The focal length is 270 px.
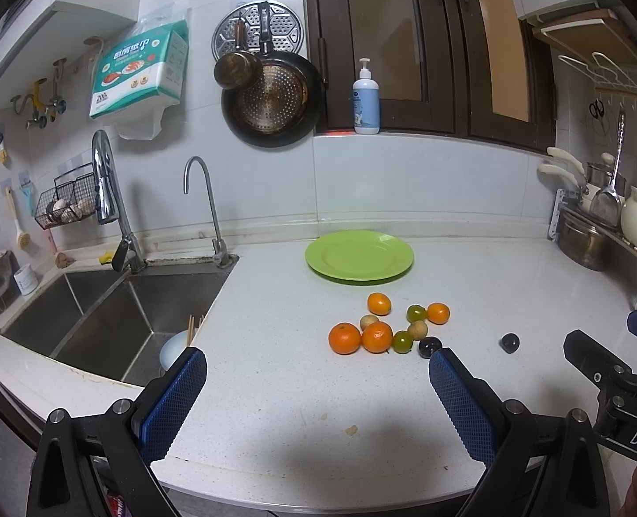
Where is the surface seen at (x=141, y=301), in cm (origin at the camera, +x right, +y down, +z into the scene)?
(-48.5, 11.1, 61.8)

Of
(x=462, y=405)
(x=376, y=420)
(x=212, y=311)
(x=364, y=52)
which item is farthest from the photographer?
(x=364, y=52)

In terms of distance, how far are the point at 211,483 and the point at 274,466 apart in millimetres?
65

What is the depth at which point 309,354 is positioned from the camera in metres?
0.33

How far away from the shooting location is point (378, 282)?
0.47 m

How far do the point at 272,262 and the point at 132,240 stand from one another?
387mm

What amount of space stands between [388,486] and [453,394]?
0.18m

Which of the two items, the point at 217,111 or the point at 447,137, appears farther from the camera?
the point at 447,137

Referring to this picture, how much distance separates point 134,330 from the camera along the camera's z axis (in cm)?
59.1

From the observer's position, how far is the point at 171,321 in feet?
2.11

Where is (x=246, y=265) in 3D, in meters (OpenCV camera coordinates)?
(-0.152, 0.015, 0.556)

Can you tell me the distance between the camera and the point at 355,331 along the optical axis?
32.3 cm

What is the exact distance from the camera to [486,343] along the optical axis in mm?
312

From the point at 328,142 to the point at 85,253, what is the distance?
2.849 feet

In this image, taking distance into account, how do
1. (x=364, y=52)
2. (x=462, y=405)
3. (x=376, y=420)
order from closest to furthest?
(x=462, y=405) → (x=376, y=420) → (x=364, y=52)

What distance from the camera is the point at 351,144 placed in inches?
22.14

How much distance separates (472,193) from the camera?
59.6cm

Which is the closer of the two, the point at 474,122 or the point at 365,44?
the point at 365,44

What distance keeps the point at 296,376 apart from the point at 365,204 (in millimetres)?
446

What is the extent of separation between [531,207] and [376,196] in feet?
1.58

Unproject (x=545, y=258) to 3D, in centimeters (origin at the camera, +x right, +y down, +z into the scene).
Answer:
(58.1, -1.1, 51.4)

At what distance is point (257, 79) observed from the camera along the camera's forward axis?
45.4 cm

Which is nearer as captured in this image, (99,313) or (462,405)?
(462,405)
